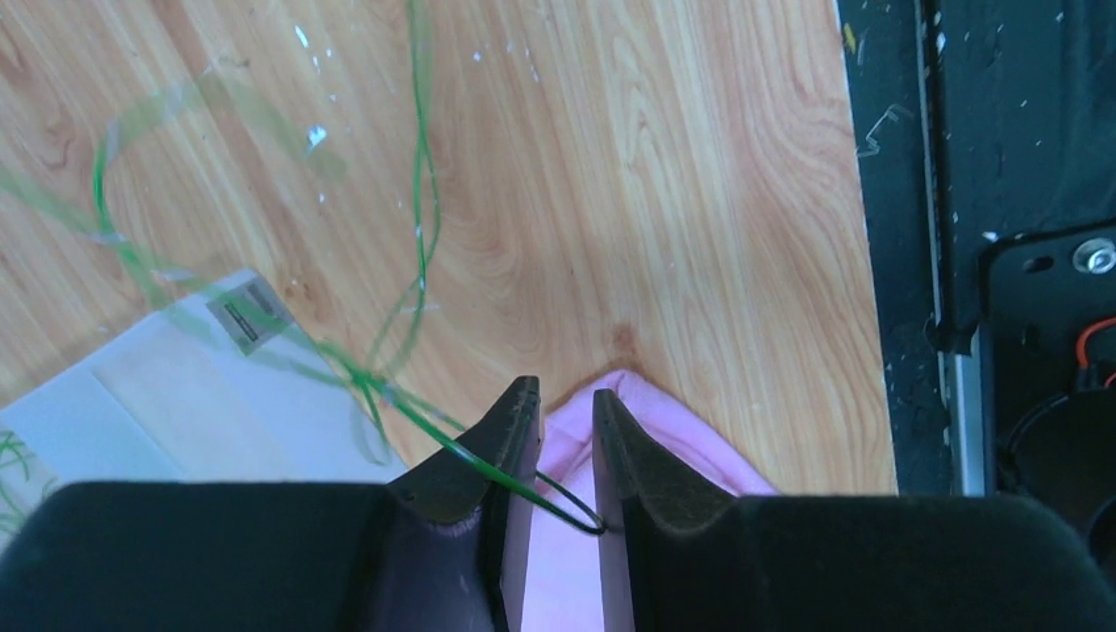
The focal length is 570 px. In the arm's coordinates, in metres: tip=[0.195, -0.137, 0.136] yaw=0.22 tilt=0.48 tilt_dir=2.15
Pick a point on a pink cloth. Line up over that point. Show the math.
Pink cloth: pixel (563, 569)
Going straight down, the gripper lands at: (618, 249)
Offset right in the picture: about -0.019 m
Offset up in the picture: about -0.179 m
Picture right, in the arm's axes = (cos(yaw), sin(yaw)) = (cos(0.22), sin(0.22)) = (0.976, 0.218)
Picture up, in the arm's axes = (-sin(yaw), cos(yaw)) = (-0.218, 0.976)
Move = offset right * picture right + offset up * picture up = -0.019 * (0.976, 0.218) + (-0.179) * (-0.218, 0.976) = (0.020, -0.179) m
Goal = tip + move = (0.195, -0.137) + (0.020, -0.179) = (0.215, -0.316) m
Length of the move = sqrt(0.020^2 + (-0.179)^2) = 0.180 m
Lined up to begin with (within 0.02 m)? 0.180 >= 0.02, so no
